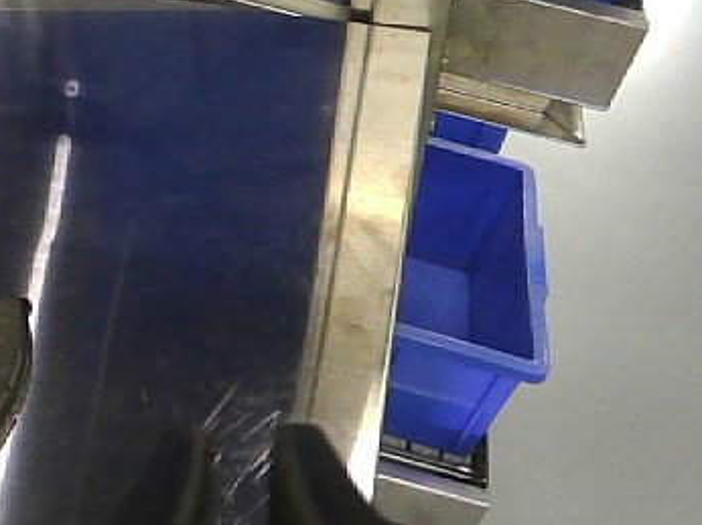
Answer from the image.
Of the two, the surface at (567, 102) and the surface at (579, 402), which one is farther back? The surface at (579, 402)
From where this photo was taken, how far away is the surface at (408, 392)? About 1.185 m
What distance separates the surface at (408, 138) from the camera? About 0.555 m
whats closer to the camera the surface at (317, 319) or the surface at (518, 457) The surface at (317, 319)
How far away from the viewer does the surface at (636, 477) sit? About 1.442 m
